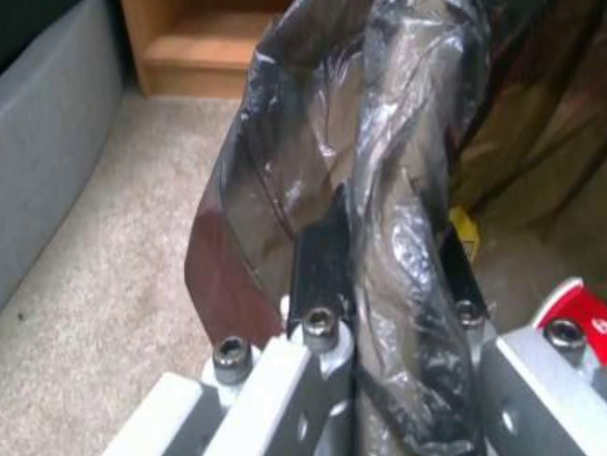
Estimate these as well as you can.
Operator: Can you tell me which is farther away, the spot at pixel (20, 221) or the spot at pixel (194, 180)?
Robot: the spot at pixel (194, 180)
Operator: Depth to the spot at pixel (99, 333), please.
Robot: 58.8 cm
Operator: Tell me how far into the scene the spot at pixel (116, 95) sits, measured from the camera.
Robot: 86.7 cm
